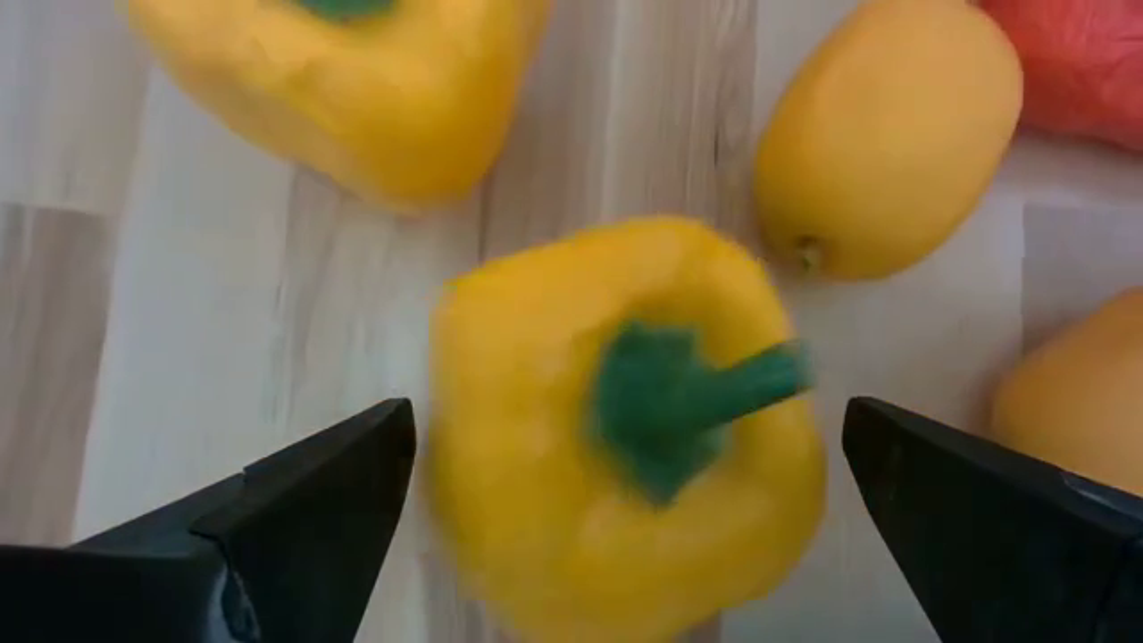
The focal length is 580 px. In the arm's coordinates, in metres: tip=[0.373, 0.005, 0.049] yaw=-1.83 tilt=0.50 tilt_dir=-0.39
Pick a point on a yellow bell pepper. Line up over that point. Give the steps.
Yellow bell pepper: pixel (625, 429)
Going straight down, the gripper lands at: (630, 428)
Error right in the picture ≈ -0.003 m
Error up in the picture ≈ 0.000 m
Picture right, in the arm's axes = (cos(yaw), sin(yaw)) = (cos(-1.83), sin(-1.83)) = (-0.256, -0.967)
Picture up, in the arm's axes = (-sin(yaw), cos(yaw)) = (0.967, -0.256)
Move = error right × picture right + error up × picture up = -0.003 × (-0.256, -0.967) + 0.000 × (0.967, -0.256) = (0.001, 0.003) m
Target = tip + move = (0.373, 0.005) + (0.001, 0.003) = (0.374, 0.008) m
Distance to move = √(0.001² + 0.003²) = 0.003 m
Already lined up (within 0.02 m)? 0.003 < 0.02, so yes
